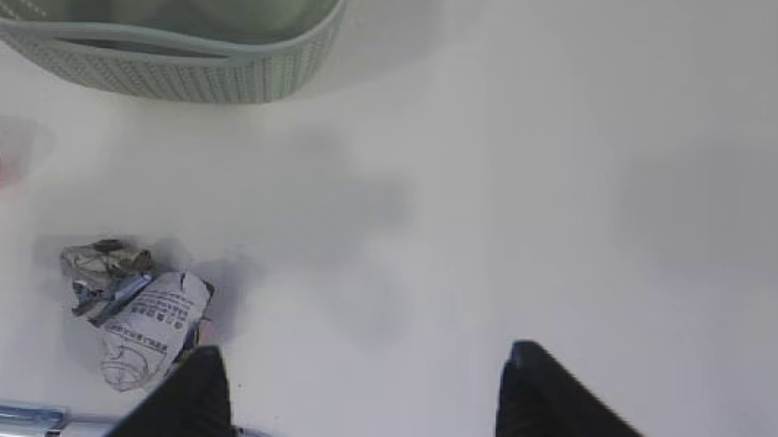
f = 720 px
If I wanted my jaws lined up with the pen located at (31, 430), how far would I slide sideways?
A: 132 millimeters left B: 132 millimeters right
A
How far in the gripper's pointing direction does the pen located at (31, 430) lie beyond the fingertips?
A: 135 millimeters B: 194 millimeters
A
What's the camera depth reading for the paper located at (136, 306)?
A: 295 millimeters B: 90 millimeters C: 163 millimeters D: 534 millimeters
A
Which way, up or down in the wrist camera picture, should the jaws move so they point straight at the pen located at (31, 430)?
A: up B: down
B
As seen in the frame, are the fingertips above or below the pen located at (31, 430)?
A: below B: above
B
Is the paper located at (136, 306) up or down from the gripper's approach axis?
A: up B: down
B
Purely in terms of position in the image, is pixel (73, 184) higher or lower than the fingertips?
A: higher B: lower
A
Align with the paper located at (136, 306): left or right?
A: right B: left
B
